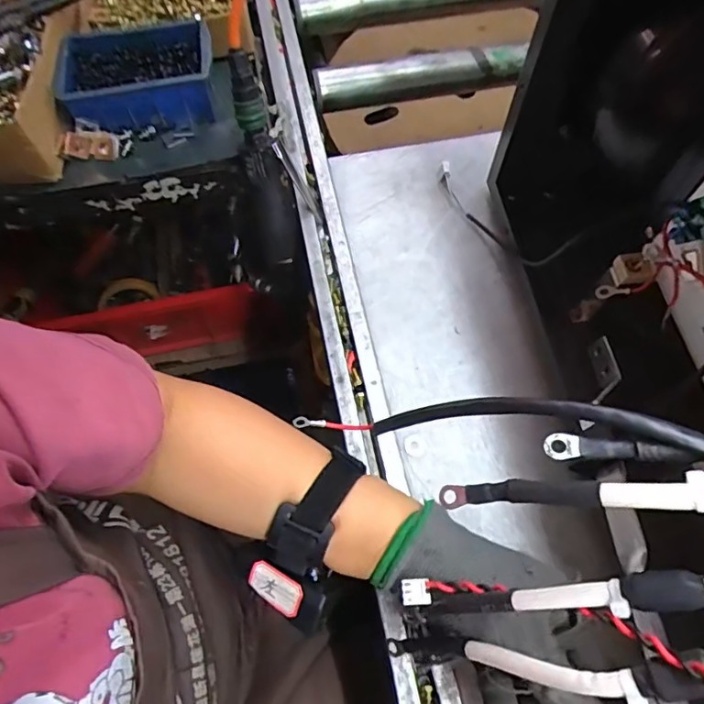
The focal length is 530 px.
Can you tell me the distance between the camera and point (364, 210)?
512mm

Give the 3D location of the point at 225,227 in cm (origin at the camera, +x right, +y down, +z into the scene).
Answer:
(-22.0, -21.6, 92.4)

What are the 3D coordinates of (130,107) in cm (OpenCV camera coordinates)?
(-20.0, -22.1, 48.2)

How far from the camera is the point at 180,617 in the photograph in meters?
0.375

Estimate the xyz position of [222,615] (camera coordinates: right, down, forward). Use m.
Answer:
(-0.109, 0.221, 0.446)

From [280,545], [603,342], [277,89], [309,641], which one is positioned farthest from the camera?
[277,89]

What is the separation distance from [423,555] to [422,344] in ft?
0.660

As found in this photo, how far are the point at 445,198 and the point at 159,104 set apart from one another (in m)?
0.279

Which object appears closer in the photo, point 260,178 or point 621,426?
point 621,426

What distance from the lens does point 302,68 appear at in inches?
23.12

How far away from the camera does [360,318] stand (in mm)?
459

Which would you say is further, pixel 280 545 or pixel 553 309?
pixel 553 309

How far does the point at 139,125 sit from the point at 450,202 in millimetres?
302

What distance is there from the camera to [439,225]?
50.4cm

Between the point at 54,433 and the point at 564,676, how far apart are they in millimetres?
241

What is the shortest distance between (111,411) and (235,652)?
11.46 inches

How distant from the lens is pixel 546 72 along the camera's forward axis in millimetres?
399

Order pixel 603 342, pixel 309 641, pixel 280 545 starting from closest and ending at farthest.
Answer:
pixel 280 545, pixel 603 342, pixel 309 641

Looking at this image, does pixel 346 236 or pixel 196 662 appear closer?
pixel 196 662

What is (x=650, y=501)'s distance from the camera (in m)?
0.205

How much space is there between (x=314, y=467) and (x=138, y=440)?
10.3cm

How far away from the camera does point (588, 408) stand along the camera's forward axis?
22.8cm

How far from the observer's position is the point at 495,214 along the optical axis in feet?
1.667
